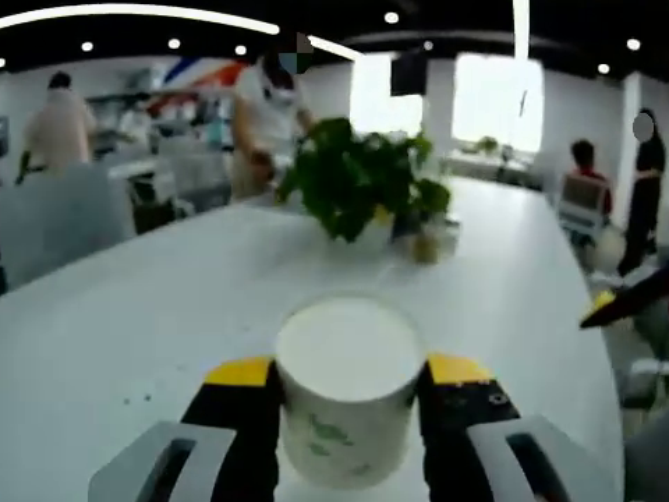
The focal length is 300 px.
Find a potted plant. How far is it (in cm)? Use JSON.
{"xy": [356, 179], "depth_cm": 55.0}
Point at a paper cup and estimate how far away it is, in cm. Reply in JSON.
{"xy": [347, 402], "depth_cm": 7.6}
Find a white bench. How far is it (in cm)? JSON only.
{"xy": [116, 321], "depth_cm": 41.1}
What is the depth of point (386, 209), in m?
0.631
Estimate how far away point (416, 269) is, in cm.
64.7
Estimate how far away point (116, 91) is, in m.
3.209
